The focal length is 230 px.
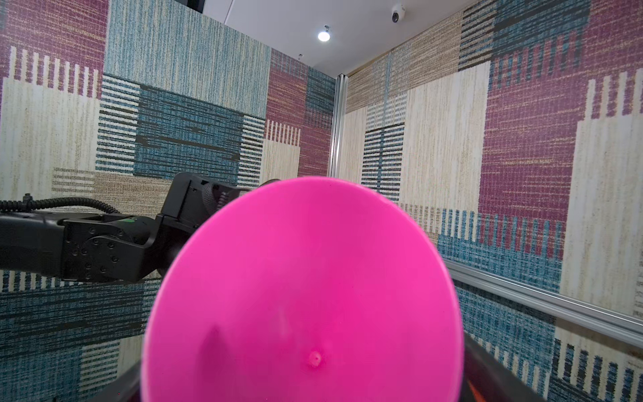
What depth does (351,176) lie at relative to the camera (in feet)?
2.74

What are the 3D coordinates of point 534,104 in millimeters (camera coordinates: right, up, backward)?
(400, 163, -416)

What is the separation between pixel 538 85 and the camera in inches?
16.23

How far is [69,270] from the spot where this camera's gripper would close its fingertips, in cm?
26.8

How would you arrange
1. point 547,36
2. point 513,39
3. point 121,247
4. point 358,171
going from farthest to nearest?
point 358,171, point 513,39, point 547,36, point 121,247

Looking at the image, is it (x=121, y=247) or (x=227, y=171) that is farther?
(x=227, y=171)

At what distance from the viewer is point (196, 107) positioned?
0.63 meters

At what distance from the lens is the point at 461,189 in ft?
1.71

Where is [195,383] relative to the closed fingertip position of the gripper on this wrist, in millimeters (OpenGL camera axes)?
(-35, 0, 28)

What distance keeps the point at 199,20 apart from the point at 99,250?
65.3 centimetres

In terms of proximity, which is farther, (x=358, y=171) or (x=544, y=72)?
(x=358, y=171)

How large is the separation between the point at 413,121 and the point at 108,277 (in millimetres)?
675

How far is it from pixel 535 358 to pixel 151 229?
0.65 metres

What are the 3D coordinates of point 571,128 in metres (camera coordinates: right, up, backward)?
(0.426, 0.110, -0.379)

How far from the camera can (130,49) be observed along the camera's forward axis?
0.55 metres

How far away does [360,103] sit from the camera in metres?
0.81

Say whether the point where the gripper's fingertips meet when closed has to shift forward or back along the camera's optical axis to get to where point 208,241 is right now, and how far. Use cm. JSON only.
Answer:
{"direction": "back", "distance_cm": 2.1}

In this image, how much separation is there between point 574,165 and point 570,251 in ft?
0.44

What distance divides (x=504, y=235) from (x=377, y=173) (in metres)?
0.36

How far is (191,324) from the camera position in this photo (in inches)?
2.74

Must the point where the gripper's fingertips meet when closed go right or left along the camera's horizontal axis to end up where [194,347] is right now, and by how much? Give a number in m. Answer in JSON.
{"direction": "left", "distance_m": 0.037}

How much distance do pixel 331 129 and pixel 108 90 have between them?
0.66 metres

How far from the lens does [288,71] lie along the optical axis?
77.8 cm

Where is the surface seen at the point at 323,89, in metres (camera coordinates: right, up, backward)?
(0.022, 0.390, -0.867)

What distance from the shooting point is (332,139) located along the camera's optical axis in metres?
0.90

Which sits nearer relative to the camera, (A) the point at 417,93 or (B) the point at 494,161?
(B) the point at 494,161

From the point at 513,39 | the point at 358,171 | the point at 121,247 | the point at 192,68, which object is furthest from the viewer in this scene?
the point at 358,171
